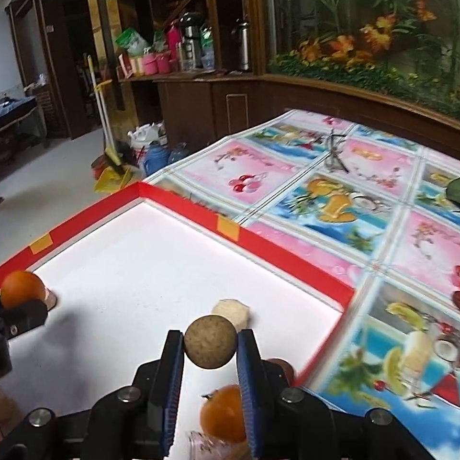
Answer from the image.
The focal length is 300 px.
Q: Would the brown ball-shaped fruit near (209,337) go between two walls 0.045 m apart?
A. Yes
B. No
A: A
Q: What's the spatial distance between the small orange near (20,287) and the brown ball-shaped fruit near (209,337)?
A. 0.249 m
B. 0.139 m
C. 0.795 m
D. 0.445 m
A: B
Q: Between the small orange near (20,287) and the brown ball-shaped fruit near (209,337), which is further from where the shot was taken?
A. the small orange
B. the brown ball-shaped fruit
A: A
